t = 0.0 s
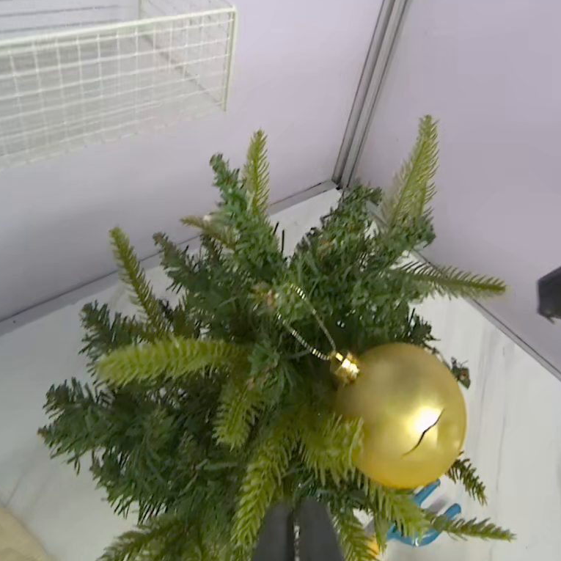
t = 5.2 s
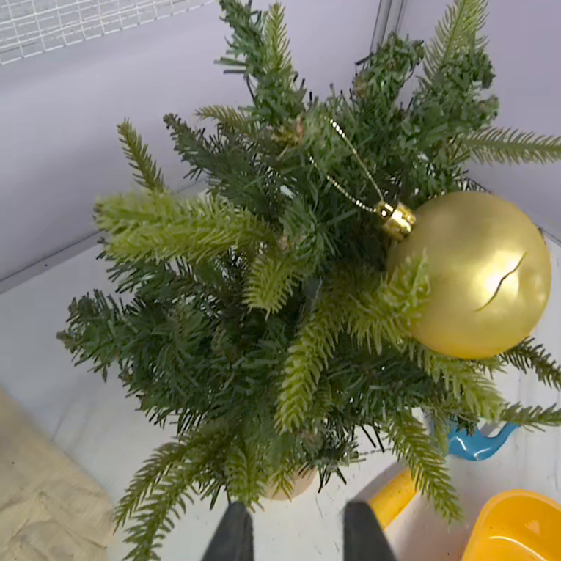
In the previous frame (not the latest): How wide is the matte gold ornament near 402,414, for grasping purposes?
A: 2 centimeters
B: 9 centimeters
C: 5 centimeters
C
